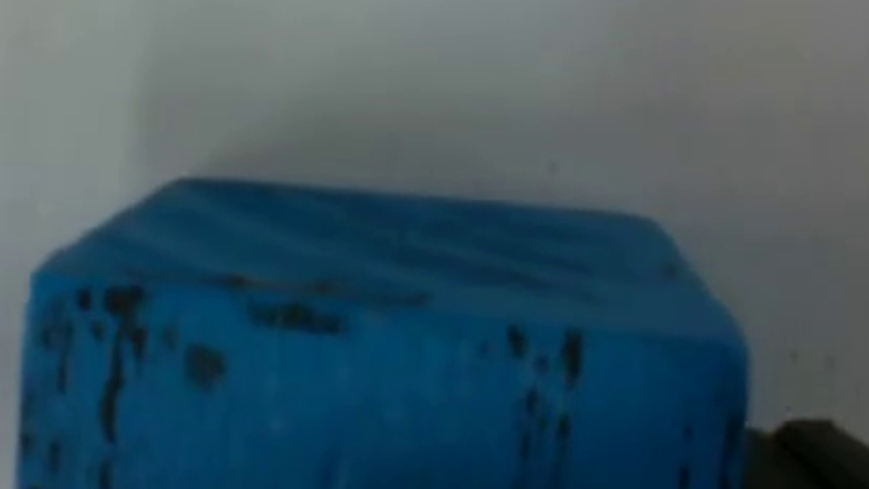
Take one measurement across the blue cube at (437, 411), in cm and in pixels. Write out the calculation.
True size ~ 5.1 cm
Edge pixels: (20, 411), (746, 411)
Apparent size = 746 - 20 = 726 px
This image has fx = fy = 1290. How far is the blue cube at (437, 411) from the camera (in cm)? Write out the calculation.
Distance from the camera = focal length * true size / apparent size = 1290 * 5.1 / 726 = 9.1 cm
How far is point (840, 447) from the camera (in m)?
0.112
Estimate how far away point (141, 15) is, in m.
0.141
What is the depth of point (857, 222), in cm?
13.0
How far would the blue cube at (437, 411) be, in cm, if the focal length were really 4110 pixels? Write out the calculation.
Distance from the camera = focal length * true size / apparent size = 4110 * 5.1 / 726 = 28.9 cm
